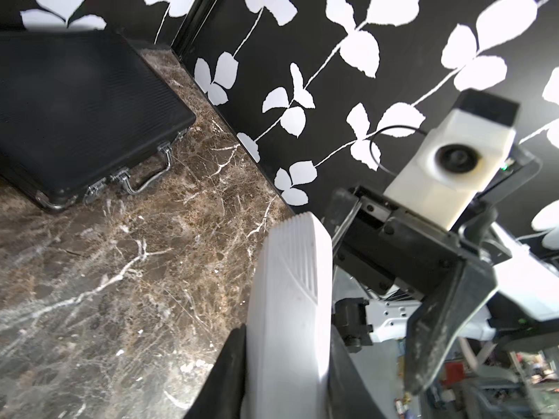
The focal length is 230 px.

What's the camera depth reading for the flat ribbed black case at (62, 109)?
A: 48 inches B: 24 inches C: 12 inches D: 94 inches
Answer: C
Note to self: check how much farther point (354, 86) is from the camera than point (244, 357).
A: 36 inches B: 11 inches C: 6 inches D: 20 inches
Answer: D
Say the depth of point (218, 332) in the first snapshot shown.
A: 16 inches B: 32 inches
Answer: A
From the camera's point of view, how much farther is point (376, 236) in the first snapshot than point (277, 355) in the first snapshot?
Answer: 4 inches
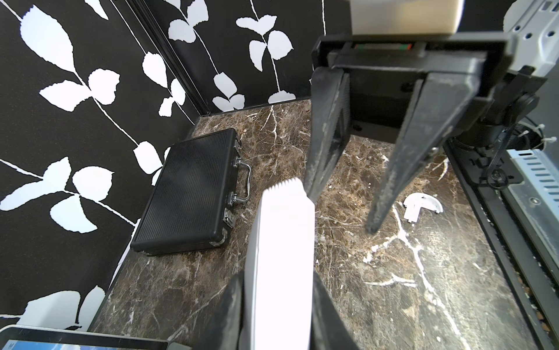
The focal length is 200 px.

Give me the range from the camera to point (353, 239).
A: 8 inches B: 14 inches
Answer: B
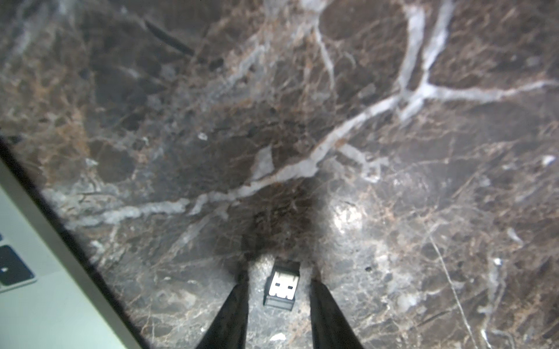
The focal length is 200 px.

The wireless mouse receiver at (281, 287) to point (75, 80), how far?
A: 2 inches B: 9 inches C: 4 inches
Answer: C
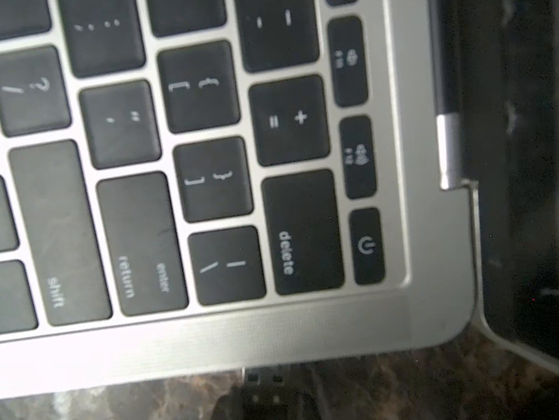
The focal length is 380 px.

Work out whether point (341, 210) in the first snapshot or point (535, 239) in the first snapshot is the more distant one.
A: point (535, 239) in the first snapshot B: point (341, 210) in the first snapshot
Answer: A
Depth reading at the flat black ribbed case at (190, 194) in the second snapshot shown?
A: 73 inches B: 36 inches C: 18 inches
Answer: C
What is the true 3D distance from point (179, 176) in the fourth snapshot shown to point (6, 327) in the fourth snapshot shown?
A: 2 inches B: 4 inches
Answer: A
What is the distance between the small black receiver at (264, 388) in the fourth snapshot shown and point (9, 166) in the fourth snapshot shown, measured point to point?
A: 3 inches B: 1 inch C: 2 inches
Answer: A
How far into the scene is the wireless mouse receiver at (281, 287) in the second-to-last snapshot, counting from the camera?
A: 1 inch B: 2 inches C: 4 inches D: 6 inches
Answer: C
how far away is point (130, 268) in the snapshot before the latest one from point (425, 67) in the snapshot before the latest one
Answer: 6 inches
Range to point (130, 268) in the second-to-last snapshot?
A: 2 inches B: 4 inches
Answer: B
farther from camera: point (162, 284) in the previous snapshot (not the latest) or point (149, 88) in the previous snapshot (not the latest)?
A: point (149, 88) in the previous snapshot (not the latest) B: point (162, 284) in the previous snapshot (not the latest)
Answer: B
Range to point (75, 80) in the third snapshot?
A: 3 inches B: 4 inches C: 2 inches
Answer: A
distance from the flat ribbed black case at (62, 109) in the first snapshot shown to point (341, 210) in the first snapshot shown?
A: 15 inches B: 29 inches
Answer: A
